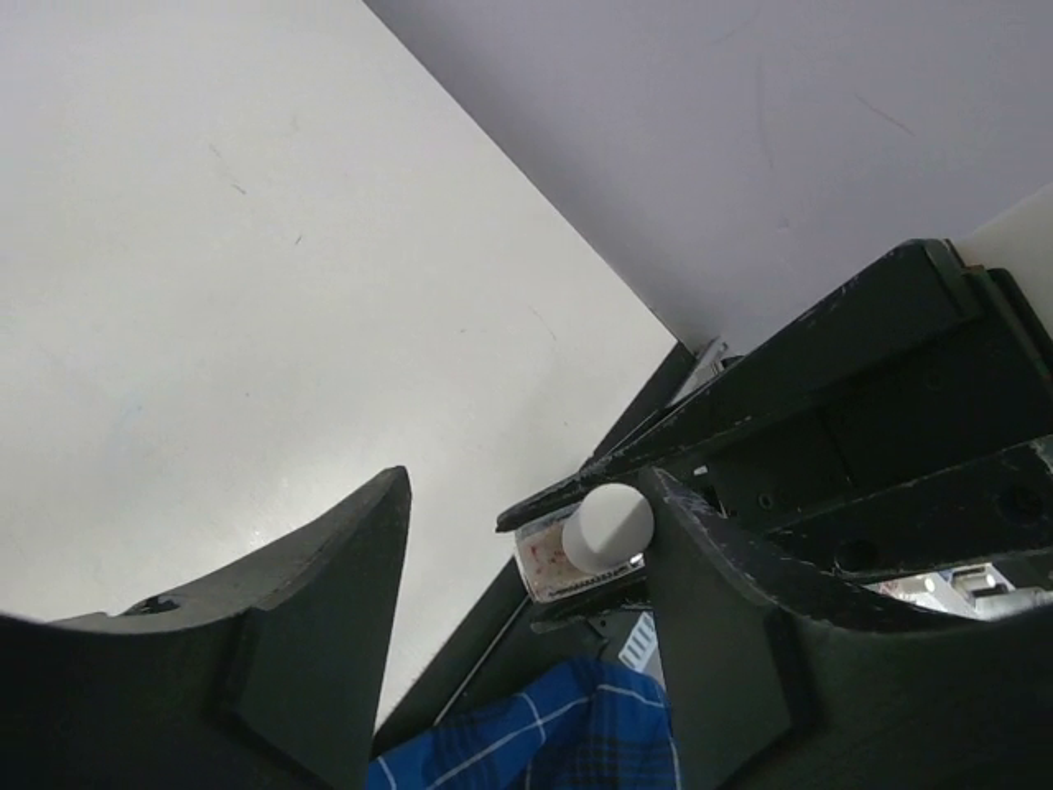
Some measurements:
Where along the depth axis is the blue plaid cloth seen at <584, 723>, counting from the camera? Depth: 48.7 cm.
